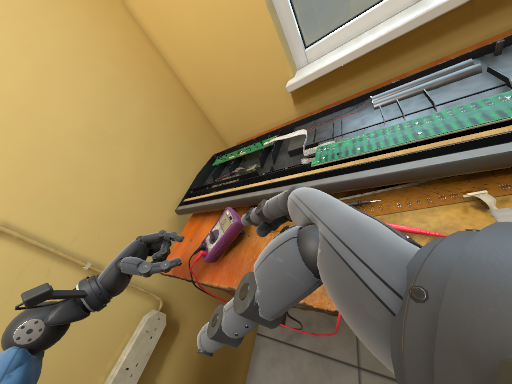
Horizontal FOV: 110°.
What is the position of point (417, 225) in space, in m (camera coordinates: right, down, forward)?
(0.249, 0.052, 0.277)

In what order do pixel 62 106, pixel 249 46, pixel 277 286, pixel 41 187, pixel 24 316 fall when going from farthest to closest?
pixel 249 46, pixel 62 106, pixel 41 187, pixel 24 316, pixel 277 286

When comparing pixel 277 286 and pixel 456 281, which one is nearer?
pixel 456 281

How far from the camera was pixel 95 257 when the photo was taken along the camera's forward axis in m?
0.503

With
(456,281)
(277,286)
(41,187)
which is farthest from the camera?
(41,187)

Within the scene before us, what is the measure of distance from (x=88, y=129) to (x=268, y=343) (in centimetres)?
119.7

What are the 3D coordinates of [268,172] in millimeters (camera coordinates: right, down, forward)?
(39, -60, 556)

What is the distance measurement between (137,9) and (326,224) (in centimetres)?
106.2

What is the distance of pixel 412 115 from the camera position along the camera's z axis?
399mm

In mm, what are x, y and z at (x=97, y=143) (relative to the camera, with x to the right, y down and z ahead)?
(-485, -148, 549)

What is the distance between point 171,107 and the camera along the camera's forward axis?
78.5 centimetres

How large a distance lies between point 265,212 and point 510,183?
360mm

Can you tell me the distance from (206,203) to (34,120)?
0.471 meters

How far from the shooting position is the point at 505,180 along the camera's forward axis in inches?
10.12

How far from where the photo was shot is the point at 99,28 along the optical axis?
1.985 feet

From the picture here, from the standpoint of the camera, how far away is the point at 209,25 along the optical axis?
665 mm

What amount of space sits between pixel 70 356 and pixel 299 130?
852mm

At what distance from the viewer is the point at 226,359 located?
2.639 ft

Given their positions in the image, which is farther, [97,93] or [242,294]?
[97,93]

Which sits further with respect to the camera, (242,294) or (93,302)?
(93,302)

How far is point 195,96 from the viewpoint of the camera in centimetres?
88.8

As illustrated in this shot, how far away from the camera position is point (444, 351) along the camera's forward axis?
34mm

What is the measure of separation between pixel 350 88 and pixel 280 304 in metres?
0.824
